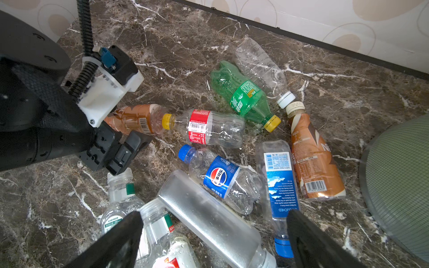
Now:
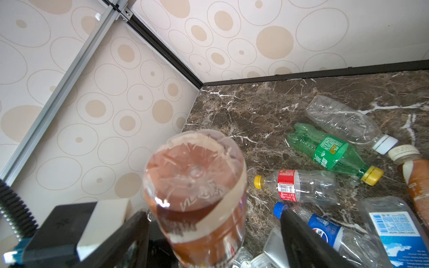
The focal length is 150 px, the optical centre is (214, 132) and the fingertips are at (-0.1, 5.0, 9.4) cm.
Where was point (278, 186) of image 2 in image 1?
[190, 125]
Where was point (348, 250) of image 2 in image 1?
[239, 186]
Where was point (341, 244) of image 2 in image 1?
[235, 182]
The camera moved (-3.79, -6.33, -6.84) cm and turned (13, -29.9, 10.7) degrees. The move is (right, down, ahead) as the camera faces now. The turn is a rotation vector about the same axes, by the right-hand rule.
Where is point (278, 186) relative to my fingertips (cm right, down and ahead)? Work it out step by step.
In image 1: (190, 125)
Lens distortion: small, but non-square pixels can throw off triangulation
Depth by eye ≈ 31.7 cm
Right of the camera ≈ 13.7 cm
Down from the camera ≈ 10.6 cm
Offset = (right, down, depth) - fingertips = (13.7, 10.6, 31.7) - (-0.1, 5.0, 9.4) = (13.8, 5.6, 22.3) cm
Between the fingers? no
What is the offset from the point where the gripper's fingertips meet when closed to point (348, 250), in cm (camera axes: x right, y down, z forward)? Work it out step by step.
In image 1: (239, 186)
Lens distortion: small
Without the rotation = (239, 186) rotated by (-13, 29.9, -10.7) degrees = (370, 238)
Parallax in x = 370 - 348 = 22 px
Pixels from centre = 370 - 214 = 156 px
Depth = (focal length × move right - pixels from centre × move ahead) / parallax = (150 × (-3.79) - 156 × (-6.84)) / 22 = (-568.5 - (-1067.04)) / 22 = 498.54 / 22 = 22.7 cm
Right of the camera ≈ 20.4 cm
Down from the camera ≈ 16.7 cm
Offset = (right, down, depth) - fingertips = (20.4, 16.7, 22.7) - (-0.1, 5.0, 9.4) = (20.5, 11.7, 13.3) cm
Between the fingers? no
